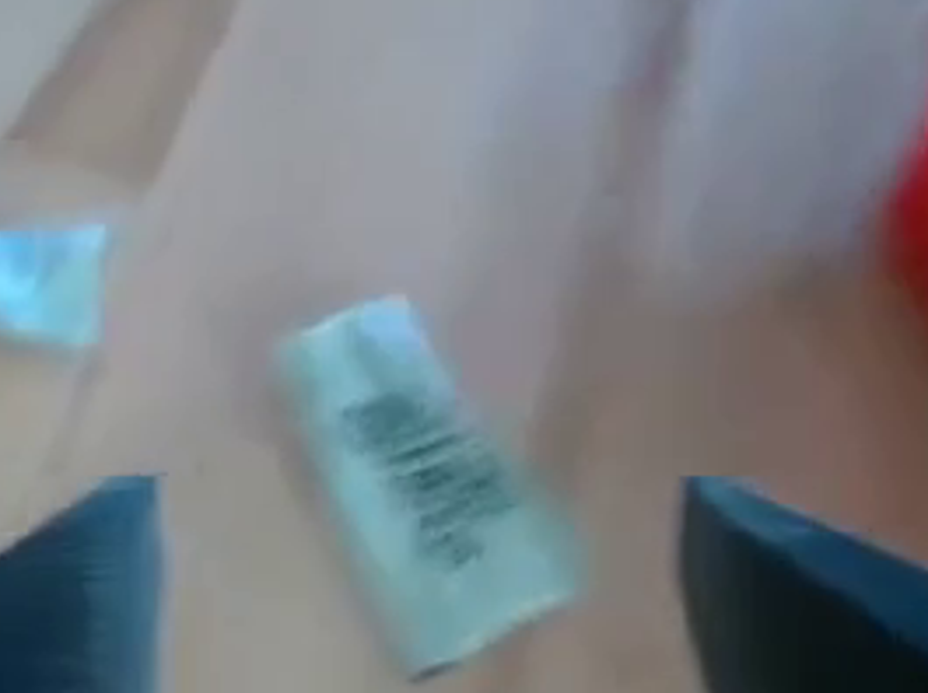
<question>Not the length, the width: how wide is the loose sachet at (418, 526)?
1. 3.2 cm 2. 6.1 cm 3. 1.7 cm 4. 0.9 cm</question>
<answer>1</answer>
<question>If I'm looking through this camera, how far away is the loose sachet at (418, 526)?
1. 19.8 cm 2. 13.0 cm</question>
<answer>1</answer>
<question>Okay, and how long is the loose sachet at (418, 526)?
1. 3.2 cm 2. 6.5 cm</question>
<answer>2</answer>
